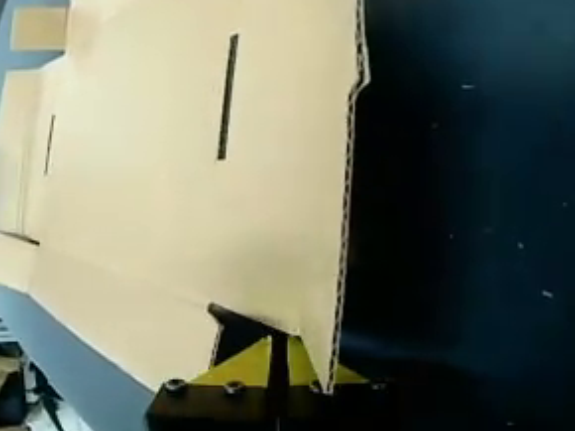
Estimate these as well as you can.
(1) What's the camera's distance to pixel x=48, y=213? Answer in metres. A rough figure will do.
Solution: From the lens, pixel x=48, y=213 is about 0.24 metres away.
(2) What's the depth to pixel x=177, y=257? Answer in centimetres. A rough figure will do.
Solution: Looking through the camera, pixel x=177, y=257 is about 14 centimetres away.
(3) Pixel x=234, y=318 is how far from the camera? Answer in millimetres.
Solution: The range from the camera to pixel x=234, y=318 is 120 millimetres.
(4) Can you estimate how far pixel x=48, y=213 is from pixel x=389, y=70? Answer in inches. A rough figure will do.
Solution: A straight line from pixel x=389, y=70 to pixel x=48, y=213 would be 9 inches long.
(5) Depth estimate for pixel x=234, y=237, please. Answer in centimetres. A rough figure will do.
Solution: Pixel x=234, y=237 has a depth from the camera of 12 centimetres.
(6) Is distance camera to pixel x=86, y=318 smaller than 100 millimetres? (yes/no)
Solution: No.
